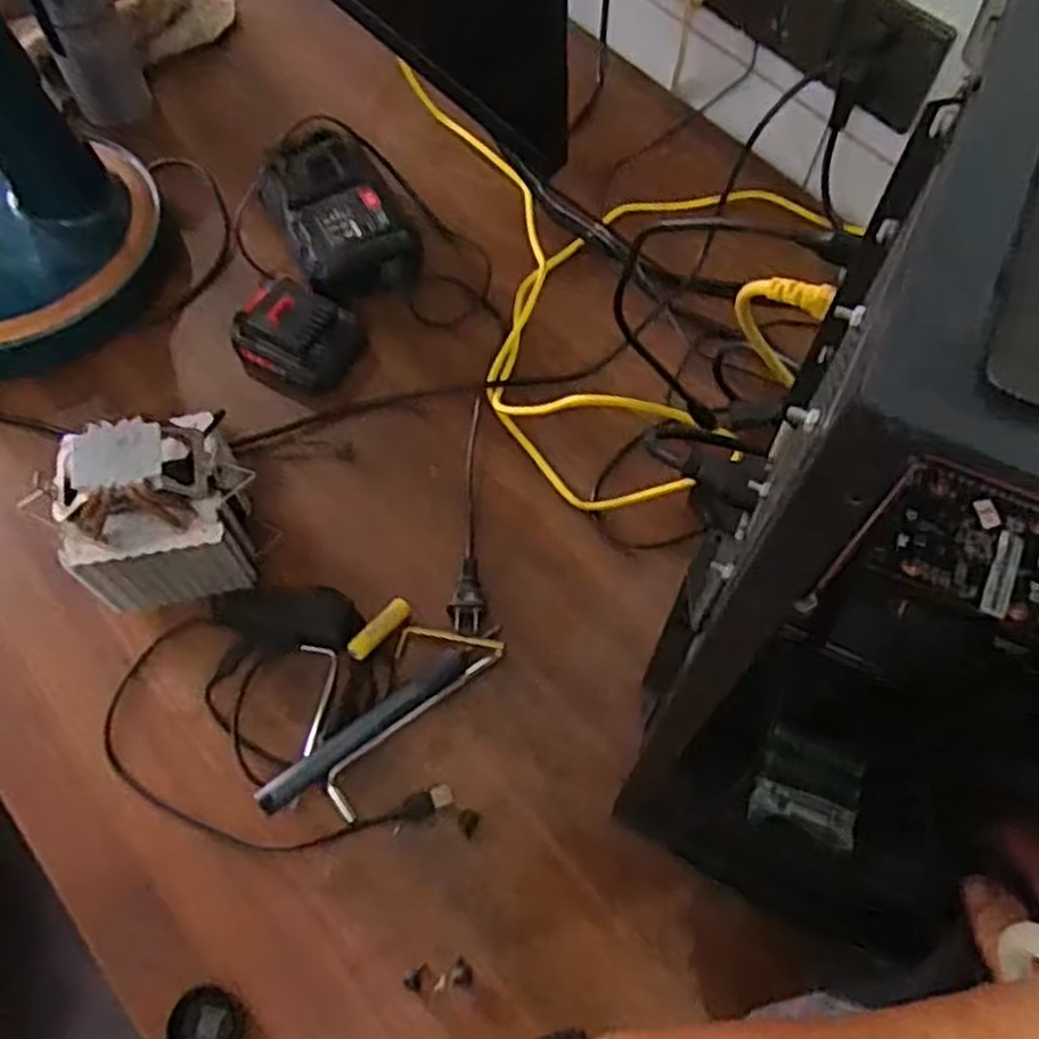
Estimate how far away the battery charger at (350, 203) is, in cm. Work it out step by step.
Edge pixels: (289, 142), (385, 290)
Physical span ≈ 14.7 cm
Apparent span = √((385 − 289)² + (290 − 142)²) = 176 px
Focal length ≈ 860 px
Distance = focal length × physical span / apparent span = 860 × 14.7 / 176 = 71.8 cm
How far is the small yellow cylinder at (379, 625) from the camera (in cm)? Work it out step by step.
Edge pixels: (350, 657), (408, 602)
Physical span ≈ 5.3 cm
Apparent span = √((408 − 350)² + (657 − 602)²) = 80 px
Distance = focal length × physical span / apparent span = 860 × 5.3 / 80 = 57.0 cm
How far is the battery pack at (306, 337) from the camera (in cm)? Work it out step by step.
Edge pixels: (239, 308), (350, 370)
Physical span ≈ 9.9 cm
Apparent span = √((350 − 239)² + (370 − 308)²) = 127 px
Distance = focal length × physical span / apparent span = 860 × 9.9 / 127 = 67.0 cm
